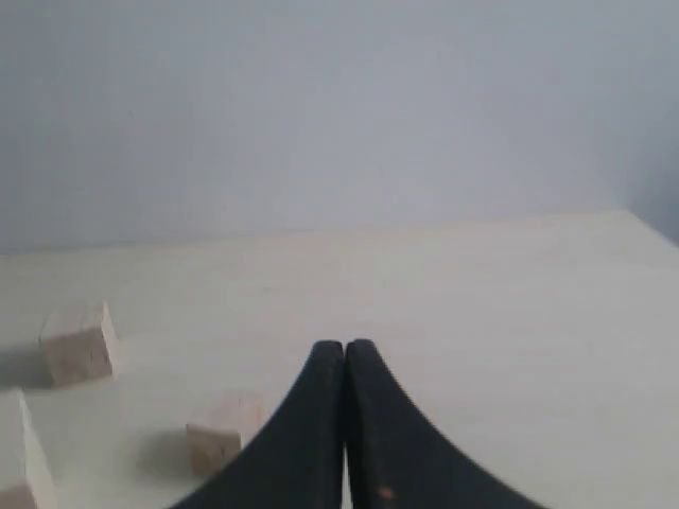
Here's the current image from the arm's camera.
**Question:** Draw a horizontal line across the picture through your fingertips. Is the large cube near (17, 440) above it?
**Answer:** No.

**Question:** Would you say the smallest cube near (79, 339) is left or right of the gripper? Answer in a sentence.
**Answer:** To bring the tool in line with the smallest cube near (79, 339), nudge it left.

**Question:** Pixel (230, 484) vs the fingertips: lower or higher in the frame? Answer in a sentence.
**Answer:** Pixel (230, 484) is lower in the frame.

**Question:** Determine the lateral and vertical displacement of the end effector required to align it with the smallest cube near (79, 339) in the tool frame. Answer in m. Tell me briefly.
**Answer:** It's 0.217 m left and 0.166 m down.

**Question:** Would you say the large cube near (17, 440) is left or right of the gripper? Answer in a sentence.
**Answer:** To bring the tool in line with the large cube near (17, 440), nudge it left.

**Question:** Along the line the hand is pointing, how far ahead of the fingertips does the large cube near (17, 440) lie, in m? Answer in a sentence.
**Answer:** Along the gripper's pointing direction, the large cube near (17, 440) lies ahead of the fingertips by 0.141 m.

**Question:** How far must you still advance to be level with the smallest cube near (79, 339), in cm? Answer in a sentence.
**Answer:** The axial distance from the jaws to the smallest cube near (79, 339) is 28.8 cm.

